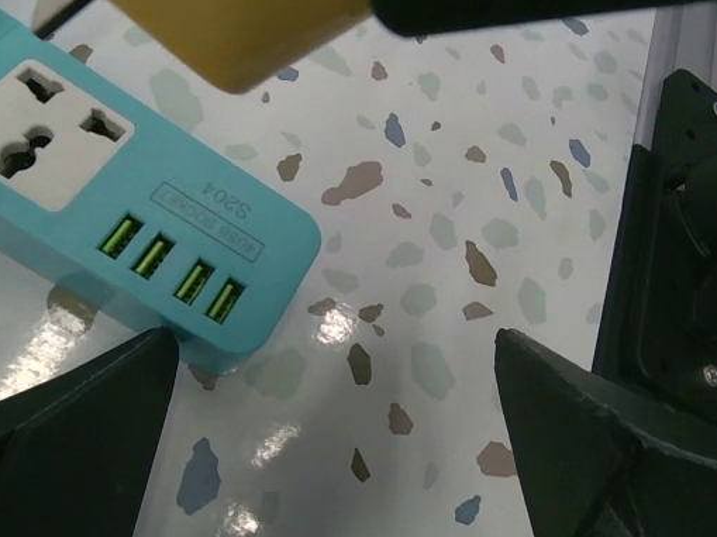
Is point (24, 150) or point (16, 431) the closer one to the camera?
point (16, 431)

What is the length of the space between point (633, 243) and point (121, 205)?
22.6 cm

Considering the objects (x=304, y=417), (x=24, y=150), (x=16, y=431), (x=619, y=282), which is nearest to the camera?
(x=16, y=431)

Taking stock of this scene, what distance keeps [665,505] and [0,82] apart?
168 millimetres

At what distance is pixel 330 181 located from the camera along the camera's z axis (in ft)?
0.680

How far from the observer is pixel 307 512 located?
0.166 meters

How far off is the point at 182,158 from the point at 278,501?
0.103 metres

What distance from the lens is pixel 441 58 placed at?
253 millimetres

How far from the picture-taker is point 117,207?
14.2 centimetres

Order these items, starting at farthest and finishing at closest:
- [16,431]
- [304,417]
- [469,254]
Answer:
[469,254] → [304,417] → [16,431]

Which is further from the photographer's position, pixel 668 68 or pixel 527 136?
pixel 668 68

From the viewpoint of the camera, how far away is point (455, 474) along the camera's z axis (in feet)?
0.620

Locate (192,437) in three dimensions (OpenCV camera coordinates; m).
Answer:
(-0.048, 0.049, 0.160)

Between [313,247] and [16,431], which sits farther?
[313,247]

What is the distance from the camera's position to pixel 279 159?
0.201 metres

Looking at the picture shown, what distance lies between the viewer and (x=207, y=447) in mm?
161

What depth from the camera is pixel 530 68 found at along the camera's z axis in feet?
0.908

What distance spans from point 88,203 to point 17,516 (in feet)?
0.265

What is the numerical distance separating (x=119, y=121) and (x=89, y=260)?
4.0 centimetres

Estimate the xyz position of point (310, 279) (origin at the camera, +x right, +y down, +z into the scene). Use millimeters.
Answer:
(-16, 4, 191)

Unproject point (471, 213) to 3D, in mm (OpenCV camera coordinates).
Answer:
(47, -23, 229)

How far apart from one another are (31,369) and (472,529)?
14.4 centimetres

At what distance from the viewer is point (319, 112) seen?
215mm
